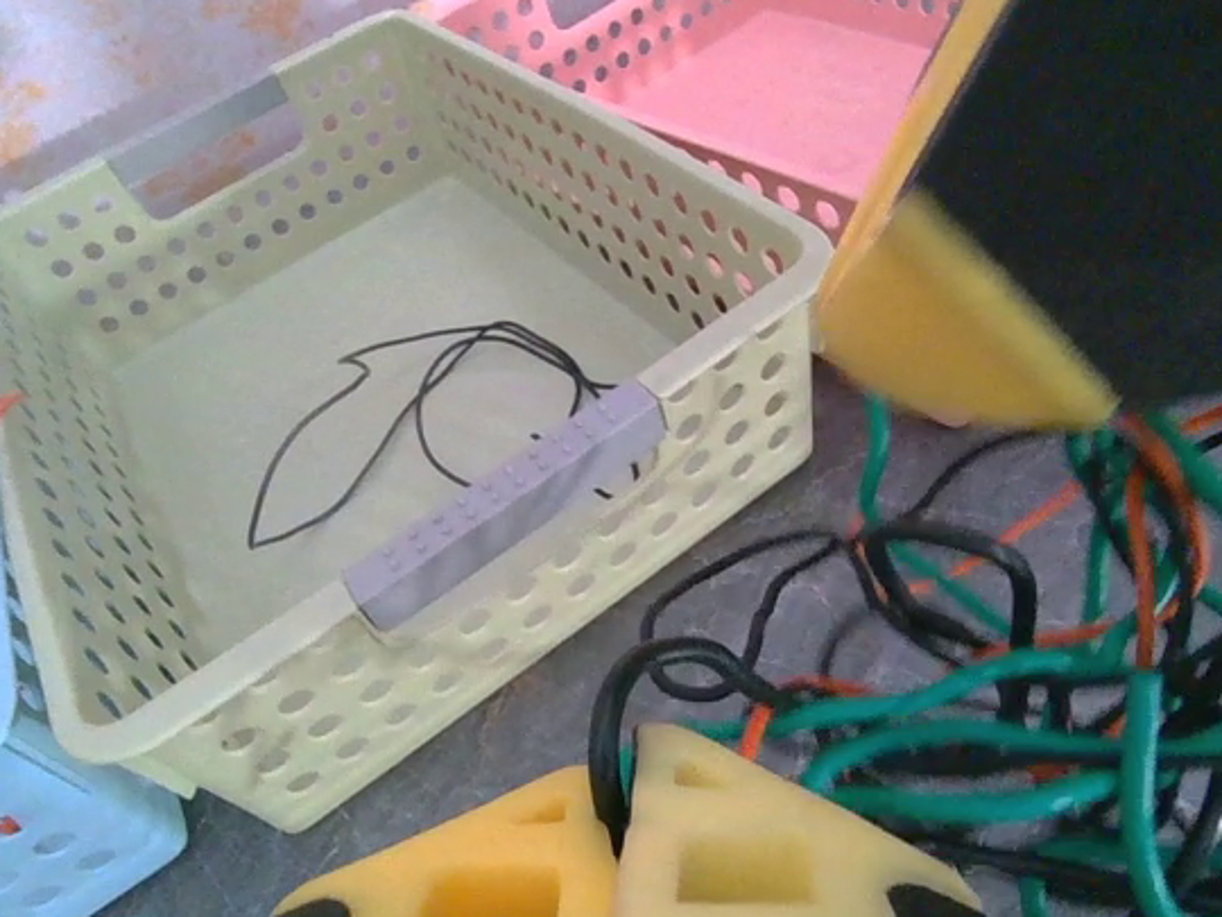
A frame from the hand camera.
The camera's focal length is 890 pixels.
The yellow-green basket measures 0.211 meters across.
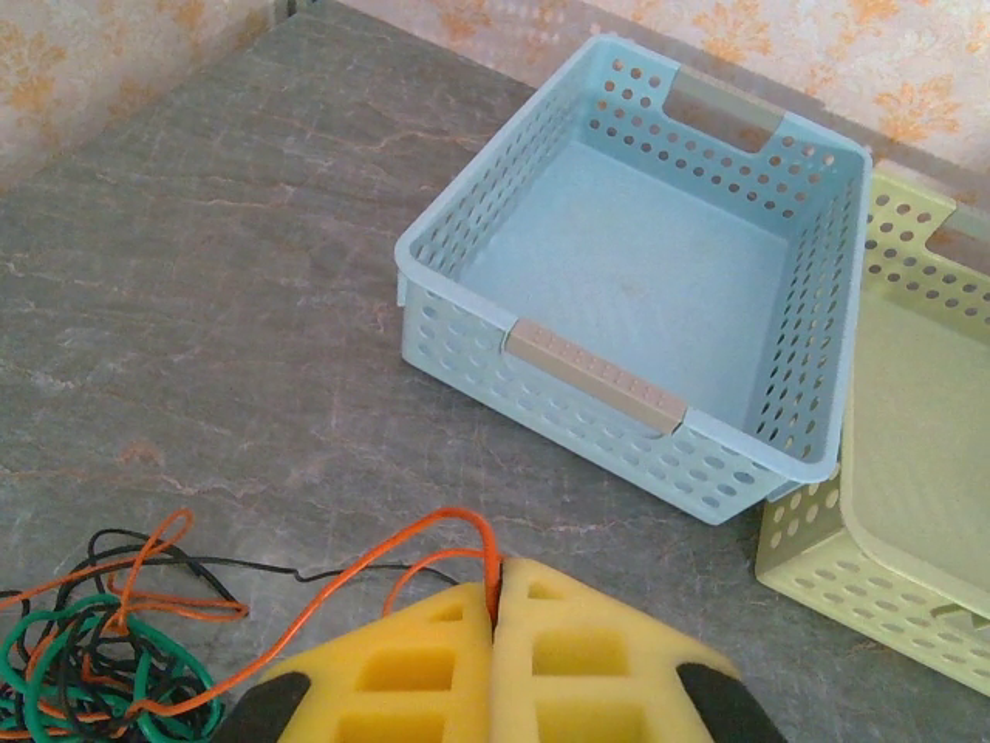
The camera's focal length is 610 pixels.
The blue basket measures 0.210 meters across.
